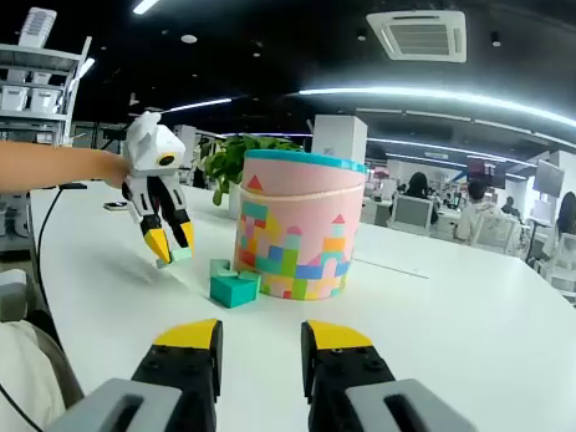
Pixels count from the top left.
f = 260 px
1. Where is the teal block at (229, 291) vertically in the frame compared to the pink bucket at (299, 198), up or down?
Down
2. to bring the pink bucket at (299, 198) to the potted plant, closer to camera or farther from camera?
Farther
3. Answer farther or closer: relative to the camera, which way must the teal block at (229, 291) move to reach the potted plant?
Farther
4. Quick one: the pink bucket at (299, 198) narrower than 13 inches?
Yes
